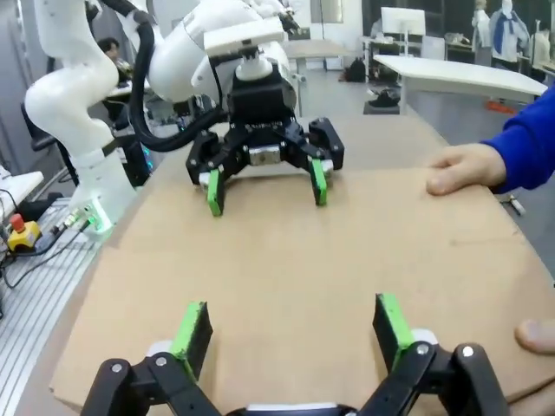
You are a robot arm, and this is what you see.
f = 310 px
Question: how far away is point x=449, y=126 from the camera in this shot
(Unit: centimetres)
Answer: 296 centimetres

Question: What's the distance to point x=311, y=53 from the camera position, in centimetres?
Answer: 163 centimetres

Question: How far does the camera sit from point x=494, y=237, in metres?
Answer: 0.22 metres

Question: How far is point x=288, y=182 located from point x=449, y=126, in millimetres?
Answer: 3374 millimetres

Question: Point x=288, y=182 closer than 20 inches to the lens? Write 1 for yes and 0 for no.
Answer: 1

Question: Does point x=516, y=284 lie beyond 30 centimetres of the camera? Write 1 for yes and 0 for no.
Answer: 0

